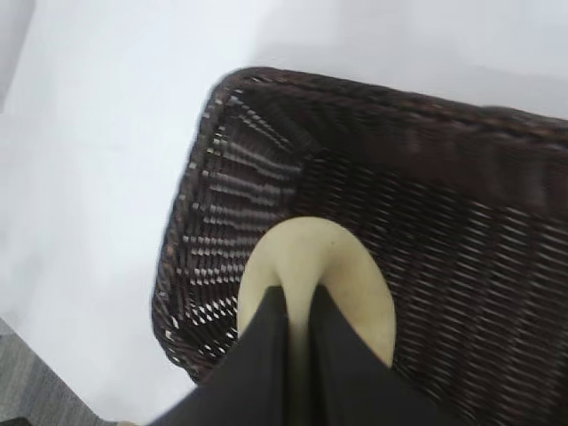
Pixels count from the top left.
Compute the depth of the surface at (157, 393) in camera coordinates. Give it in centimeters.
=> It's 41.5 centimeters away.
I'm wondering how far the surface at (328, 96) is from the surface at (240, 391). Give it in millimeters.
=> approx 203 millimeters
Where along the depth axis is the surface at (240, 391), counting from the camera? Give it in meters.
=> The surface at (240, 391) sits about 0.072 meters away.
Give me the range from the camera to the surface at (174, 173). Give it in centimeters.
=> Somewhere near 45.1 centimeters.
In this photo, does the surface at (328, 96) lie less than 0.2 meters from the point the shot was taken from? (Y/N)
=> N
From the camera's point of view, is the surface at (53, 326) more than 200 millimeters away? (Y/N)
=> Y
